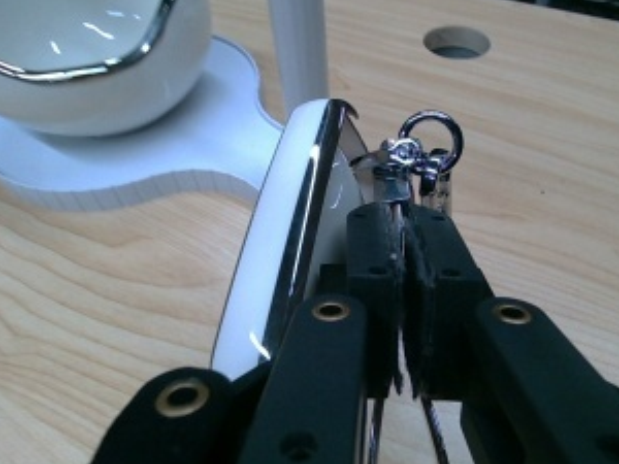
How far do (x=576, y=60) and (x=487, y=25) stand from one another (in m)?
0.075

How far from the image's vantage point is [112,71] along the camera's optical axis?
0.211m

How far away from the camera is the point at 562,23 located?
0.330 metres

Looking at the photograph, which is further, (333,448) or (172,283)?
(172,283)

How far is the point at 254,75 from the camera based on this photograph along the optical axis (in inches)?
11.73

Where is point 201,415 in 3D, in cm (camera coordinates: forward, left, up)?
(5.7, 1.3, -2.3)

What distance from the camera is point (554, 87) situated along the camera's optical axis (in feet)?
0.916

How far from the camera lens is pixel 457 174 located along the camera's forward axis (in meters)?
0.239

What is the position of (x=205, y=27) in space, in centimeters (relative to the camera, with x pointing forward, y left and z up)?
(24.3, 5.5, 10.9)

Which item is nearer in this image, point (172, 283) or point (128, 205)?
point (172, 283)

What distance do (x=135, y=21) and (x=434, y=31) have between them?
0.212 m

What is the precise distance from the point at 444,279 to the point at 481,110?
0.231m

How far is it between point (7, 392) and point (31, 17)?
0.201 metres

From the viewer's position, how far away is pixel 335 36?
13.52 inches

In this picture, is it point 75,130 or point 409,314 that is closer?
point 409,314

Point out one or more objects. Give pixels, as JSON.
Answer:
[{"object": "ring", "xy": [432, 135]}]

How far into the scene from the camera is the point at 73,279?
0.729 feet

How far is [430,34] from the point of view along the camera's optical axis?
33.6cm
